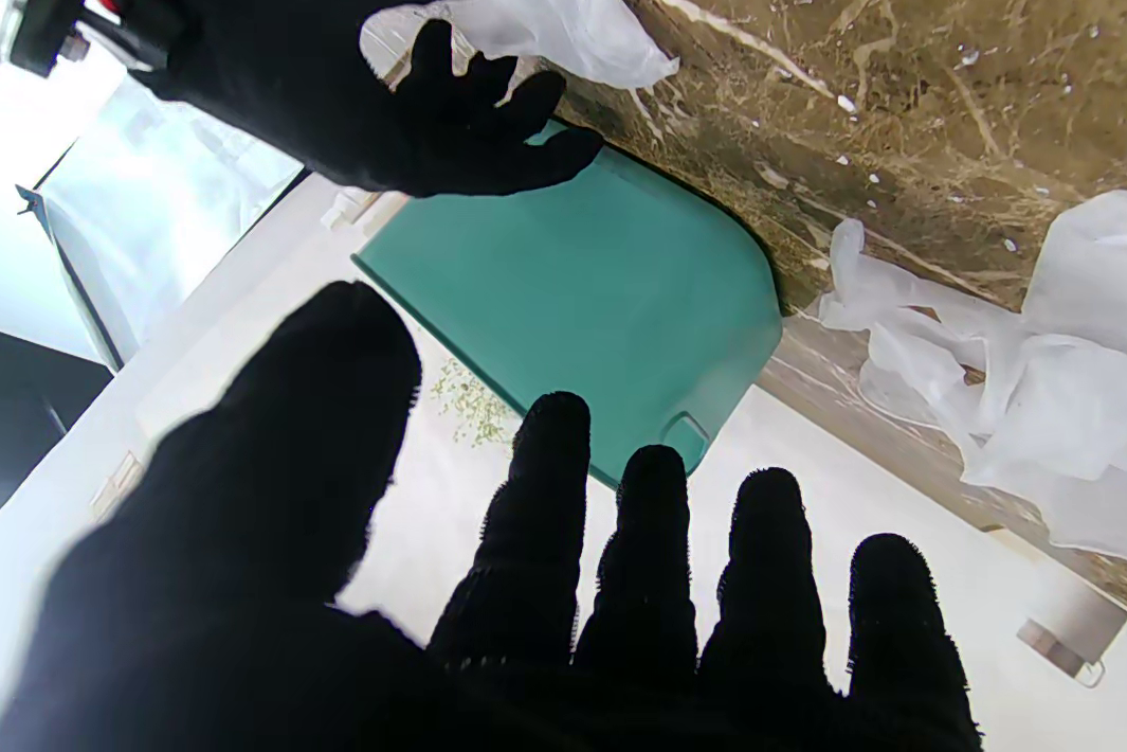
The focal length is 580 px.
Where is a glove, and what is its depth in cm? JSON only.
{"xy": [270, 70], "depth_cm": 19.0}
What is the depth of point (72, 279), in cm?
202.0
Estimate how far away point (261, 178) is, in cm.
181.7
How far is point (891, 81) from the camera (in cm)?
16.0
